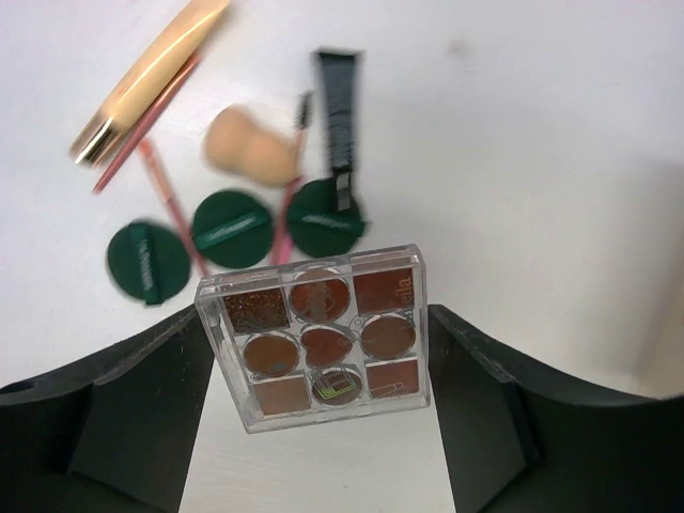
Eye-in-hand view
Input: Point [476, 398] or point [439, 50], farther from camera?
A) point [439, 50] B) point [476, 398]
Output: A
Input: The beige sponge @ [251, 145] or point [445, 245], farther from camera?
A) the beige sponge @ [251, 145] B) point [445, 245]
Output: B
Input: distance from camera to the black tube @ [340, 107]?
A) 43.0 centimeters B) 25.6 centimeters C) 72.1 centimeters D) 15.3 centimeters
Output: B
Input: How far off is the tan-gold tube @ [151, 75] from the black tube @ [340, 107]?
A) 11.1 centimeters B) 21.9 centimeters
Output: A
